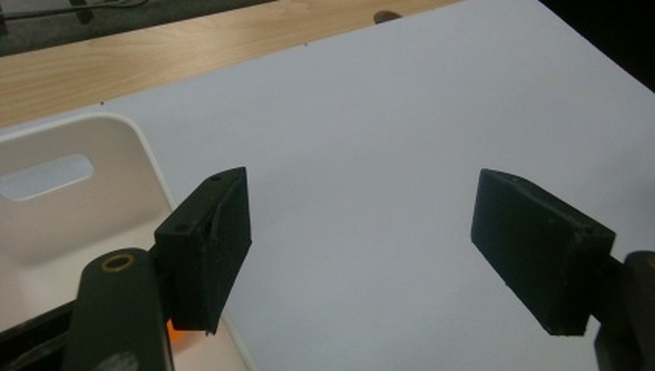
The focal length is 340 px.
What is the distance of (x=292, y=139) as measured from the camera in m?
0.298

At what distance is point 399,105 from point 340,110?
0.210ft

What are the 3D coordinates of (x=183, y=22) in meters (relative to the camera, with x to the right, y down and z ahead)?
(-0.161, -0.182, 0.370)

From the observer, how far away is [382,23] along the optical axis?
40.2cm

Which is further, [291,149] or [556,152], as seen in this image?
[556,152]

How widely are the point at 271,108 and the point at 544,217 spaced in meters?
0.268

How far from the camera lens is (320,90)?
13.08 inches

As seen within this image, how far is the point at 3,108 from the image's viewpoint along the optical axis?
0.280m

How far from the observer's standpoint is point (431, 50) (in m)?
0.396

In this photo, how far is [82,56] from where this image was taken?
0.322 m

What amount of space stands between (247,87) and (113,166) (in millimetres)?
159

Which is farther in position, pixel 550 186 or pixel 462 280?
pixel 550 186

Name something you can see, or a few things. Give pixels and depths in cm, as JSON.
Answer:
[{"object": "bin", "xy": [70, 209], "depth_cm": 19.5}, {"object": "white table sheet", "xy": [371, 139], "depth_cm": 31.4}]

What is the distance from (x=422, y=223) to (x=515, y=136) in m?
0.162

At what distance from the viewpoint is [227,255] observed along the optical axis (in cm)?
8.2

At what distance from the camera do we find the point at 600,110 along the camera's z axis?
401 mm

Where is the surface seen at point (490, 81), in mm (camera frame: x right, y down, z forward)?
(190, -122, 390)
